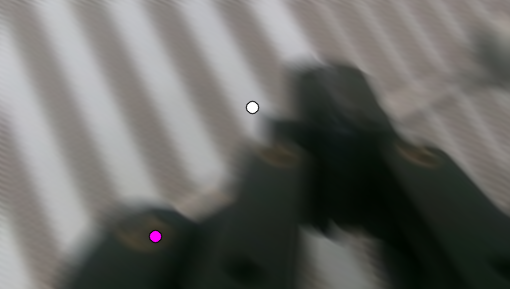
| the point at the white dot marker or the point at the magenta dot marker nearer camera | The point at the magenta dot marker. |
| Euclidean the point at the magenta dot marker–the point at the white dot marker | 2.9 inches. |
